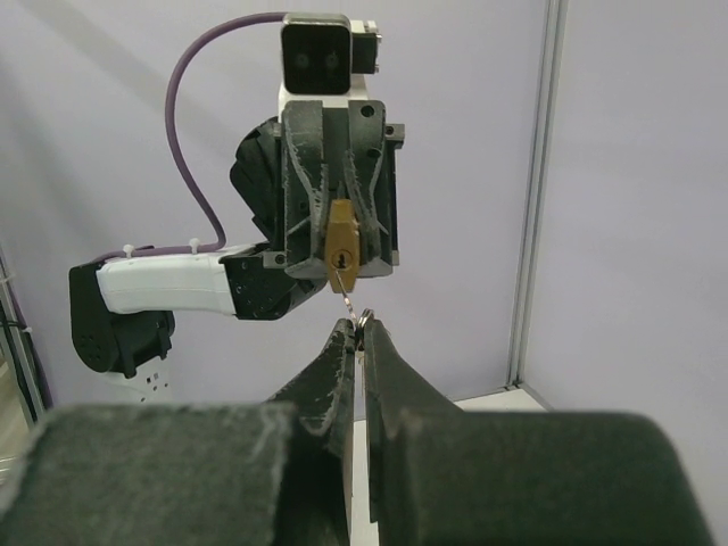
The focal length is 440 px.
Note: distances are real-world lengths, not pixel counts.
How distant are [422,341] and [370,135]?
81.9 cm

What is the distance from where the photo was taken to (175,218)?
0.781 metres

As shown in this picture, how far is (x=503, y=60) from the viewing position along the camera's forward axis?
0.857 meters

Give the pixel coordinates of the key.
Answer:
[357,323]

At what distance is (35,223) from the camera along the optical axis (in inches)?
28.43

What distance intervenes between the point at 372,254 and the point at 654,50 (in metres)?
0.744

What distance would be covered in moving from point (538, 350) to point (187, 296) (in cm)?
85.3

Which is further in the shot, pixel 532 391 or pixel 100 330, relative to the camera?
pixel 532 391

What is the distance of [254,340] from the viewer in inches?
35.42

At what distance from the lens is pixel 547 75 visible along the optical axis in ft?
2.887

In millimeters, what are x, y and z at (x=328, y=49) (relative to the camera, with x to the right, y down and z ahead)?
(-23, -136, 265)

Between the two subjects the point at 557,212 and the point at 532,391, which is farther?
the point at 532,391

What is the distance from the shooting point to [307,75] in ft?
0.895

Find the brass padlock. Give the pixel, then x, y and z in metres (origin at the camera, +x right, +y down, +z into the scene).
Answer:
[342, 259], at (-0.009, -0.006, 0.171)

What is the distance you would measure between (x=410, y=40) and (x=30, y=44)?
0.599 meters

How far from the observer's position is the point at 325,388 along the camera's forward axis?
0.286 feet

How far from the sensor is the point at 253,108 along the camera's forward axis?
0.755 metres

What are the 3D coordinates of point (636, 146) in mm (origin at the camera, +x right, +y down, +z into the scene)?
(448, -215, 725)

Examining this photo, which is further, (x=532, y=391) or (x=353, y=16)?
(x=532, y=391)
